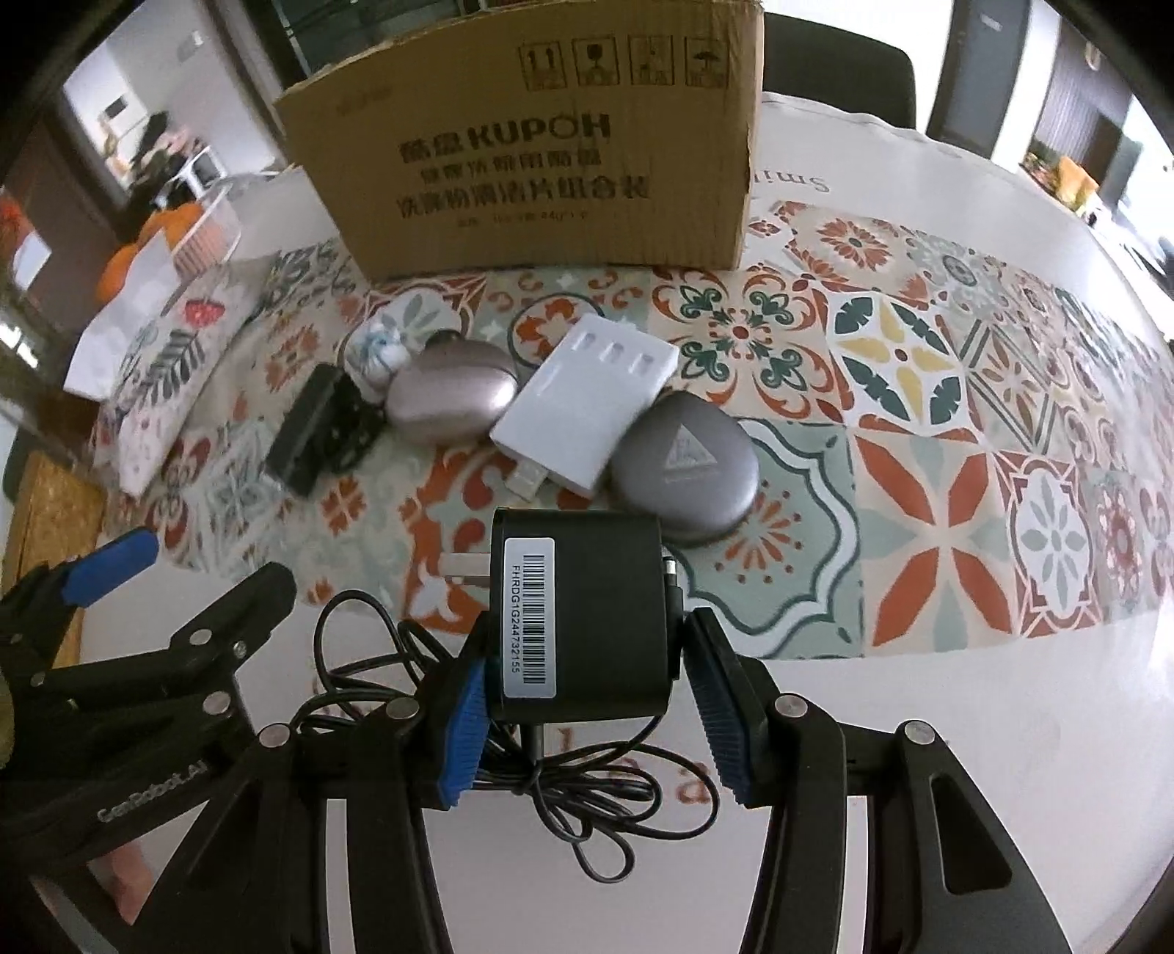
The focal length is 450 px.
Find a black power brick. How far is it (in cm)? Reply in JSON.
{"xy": [577, 584], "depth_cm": 10.1}
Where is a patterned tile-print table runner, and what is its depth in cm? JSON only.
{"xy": [963, 439], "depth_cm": 16.9}
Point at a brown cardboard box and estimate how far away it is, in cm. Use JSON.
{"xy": [569, 130], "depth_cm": 14.6}
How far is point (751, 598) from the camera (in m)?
0.159
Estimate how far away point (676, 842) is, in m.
0.130
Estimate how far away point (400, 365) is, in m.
0.199
